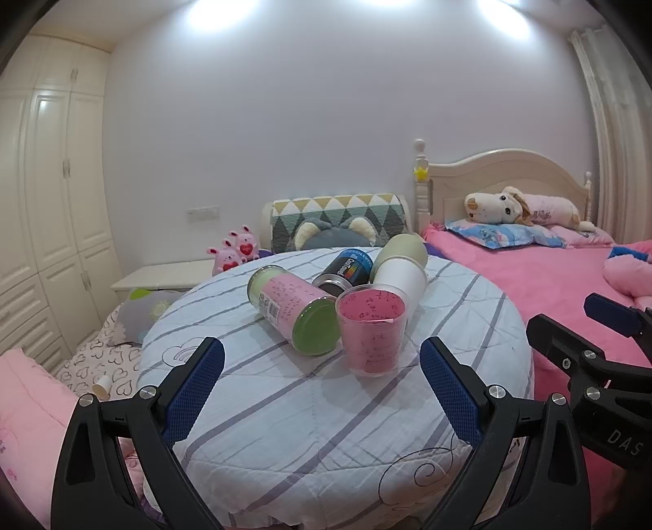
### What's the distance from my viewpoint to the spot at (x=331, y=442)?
14.8 cm

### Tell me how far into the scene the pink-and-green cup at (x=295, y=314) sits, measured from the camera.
23.1 cm

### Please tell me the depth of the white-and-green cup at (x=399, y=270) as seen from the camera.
28.9 cm

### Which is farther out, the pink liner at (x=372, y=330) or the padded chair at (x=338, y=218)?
the padded chair

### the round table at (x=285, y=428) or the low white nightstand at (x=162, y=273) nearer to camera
the round table

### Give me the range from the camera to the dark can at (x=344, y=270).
31.6 cm

